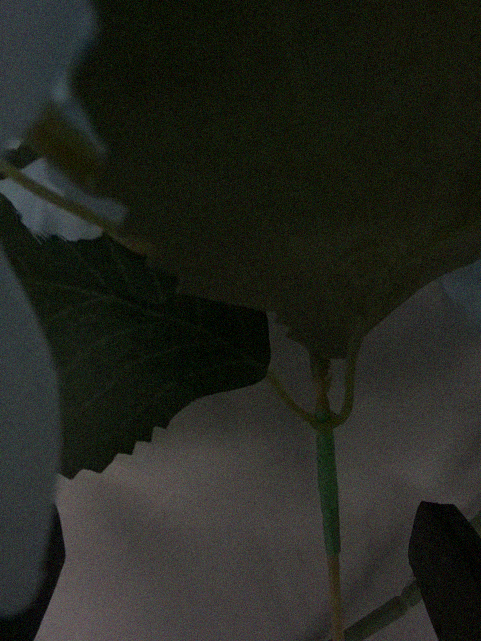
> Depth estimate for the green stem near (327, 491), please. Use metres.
Approx. 0.129 meters
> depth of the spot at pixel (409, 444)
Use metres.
Approx. 0.123 meters
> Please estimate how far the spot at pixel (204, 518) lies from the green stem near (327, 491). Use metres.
Approx. 0.043 meters
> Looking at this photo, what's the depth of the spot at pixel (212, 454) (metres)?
Approx. 0.129 meters
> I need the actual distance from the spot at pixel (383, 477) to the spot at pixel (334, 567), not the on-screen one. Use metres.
Approx. 0.039 meters
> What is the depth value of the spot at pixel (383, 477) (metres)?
Approx. 0.126 meters
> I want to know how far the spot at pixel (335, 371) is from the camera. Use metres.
Approx. 0.118 meters
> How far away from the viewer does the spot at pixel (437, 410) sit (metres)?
Approx. 0.119 meters
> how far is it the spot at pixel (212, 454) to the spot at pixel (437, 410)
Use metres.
Approx. 0.072 meters
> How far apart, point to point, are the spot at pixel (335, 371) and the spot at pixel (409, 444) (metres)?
Approx. 0.034 meters
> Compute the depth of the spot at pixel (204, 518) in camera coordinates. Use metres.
Approx. 0.136 meters
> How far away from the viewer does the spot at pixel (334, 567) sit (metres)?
Approx. 0.136 meters
